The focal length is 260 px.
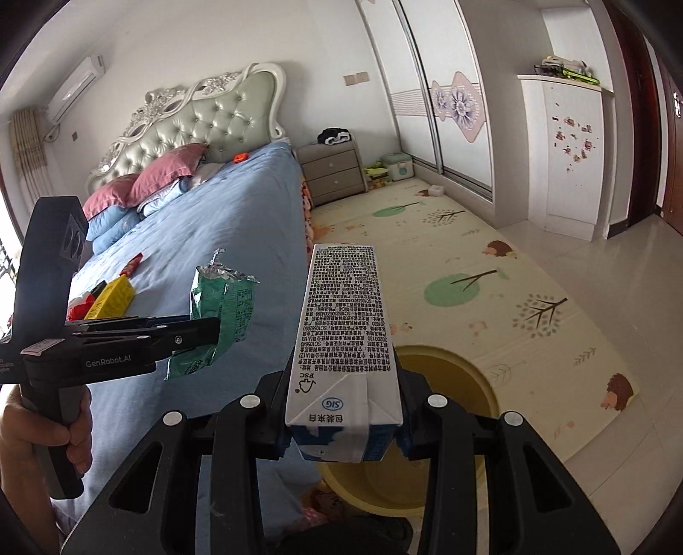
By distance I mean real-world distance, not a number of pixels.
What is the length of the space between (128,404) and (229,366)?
0.12 meters

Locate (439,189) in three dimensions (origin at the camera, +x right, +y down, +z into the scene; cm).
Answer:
(62.2, -61.1, 147.3)

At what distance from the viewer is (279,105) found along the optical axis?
5.172 ft

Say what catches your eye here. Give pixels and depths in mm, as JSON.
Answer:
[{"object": "play mat", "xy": [491, 273], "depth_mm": 860}, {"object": "tufted headboard", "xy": [205, 115], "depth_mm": 1486}, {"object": "grey nightstand", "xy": [333, 171], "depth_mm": 1690}, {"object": "yellow box", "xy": [113, 297], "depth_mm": 277}, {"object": "pink pillows", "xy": [167, 173], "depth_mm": 1311}, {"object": "round yellow bin", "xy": [448, 384], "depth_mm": 421}]

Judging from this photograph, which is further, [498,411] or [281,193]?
[281,193]

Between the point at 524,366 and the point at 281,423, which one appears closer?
the point at 281,423

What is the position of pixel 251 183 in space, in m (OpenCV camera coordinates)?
(-0.264, -0.310, 0.711)

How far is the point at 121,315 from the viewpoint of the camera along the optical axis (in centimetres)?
28.5

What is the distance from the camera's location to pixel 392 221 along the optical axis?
4.439 feet

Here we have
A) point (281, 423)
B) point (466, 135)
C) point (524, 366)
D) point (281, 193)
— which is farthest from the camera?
point (466, 135)

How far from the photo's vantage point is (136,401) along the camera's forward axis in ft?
0.51

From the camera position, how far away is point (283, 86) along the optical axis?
1.48 meters

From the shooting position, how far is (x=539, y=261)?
2.721ft

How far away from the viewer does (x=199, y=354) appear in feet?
0.54

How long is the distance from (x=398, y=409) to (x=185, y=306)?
10.45 inches

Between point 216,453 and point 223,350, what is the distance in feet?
0.43

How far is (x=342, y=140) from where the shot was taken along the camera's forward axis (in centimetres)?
156.3

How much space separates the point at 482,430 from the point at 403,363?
1.322 ft
